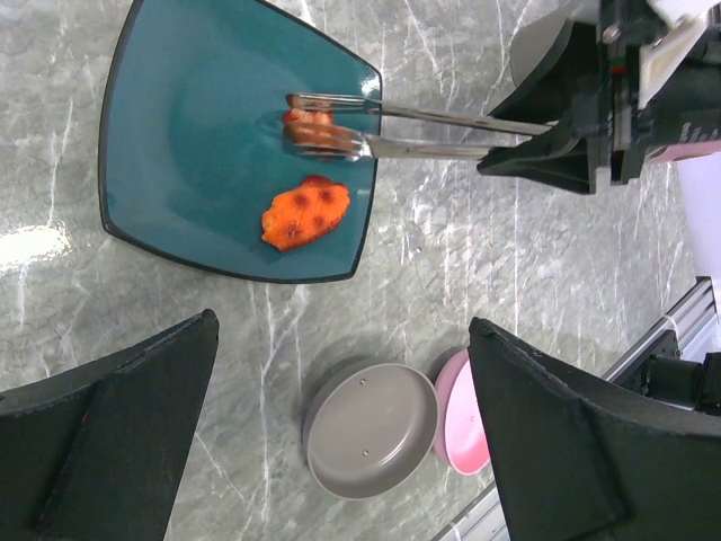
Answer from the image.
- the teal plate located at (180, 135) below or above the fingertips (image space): above
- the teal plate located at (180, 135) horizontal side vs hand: left
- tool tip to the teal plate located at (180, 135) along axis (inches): 6
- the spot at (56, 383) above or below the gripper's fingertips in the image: below
